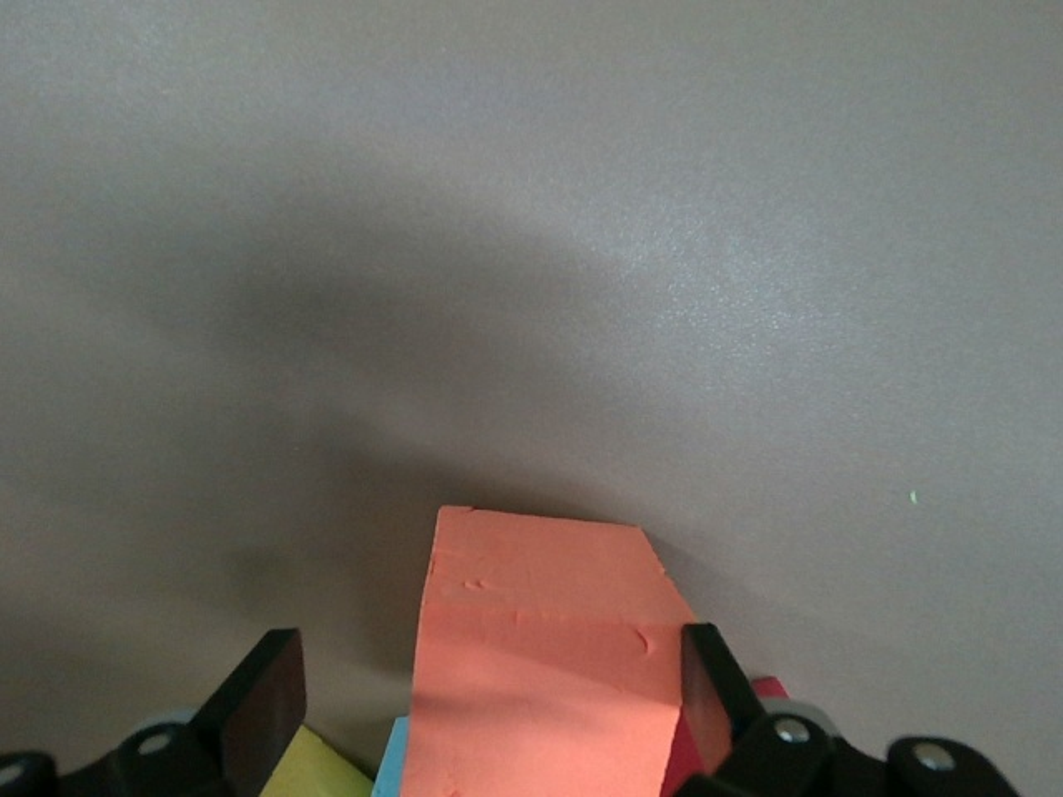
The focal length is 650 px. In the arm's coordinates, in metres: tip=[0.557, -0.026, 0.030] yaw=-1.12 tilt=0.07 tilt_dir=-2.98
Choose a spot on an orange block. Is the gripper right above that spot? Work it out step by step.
Orange block: pixel (548, 663)
Spot straight below the gripper: (493, 635)
Gap right in the picture ≈ 0.014 m
Gap up in the picture ≈ 0.008 m, ignoring height (the point only appears below the landing spot because of the viewpoint)
Picture right, in the arm's axes = (cos(yaw), sin(yaw)) = (cos(-1.12), sin(-1.12)) = (0.436, -0.900)
Picture up, in the arm's axes = (-sin(yaw), cos(yaw)) = (0.900, 0.436)
Move = gap right · picture right + gap up · picture up = 0.014 · (0.436, -0.900) + 0.008 · (0.900, 0.436) = (0.013, -0.009) m
Goal = tip + move = (0.557, -0.026) + (0.013, -0.009) = (0.570, -0.035) m
Length of the move = √(0.013² + (-0.009)²) = 0.016 m
Lined up (within 0.02 m)? 0.016 < 0.02, so yes
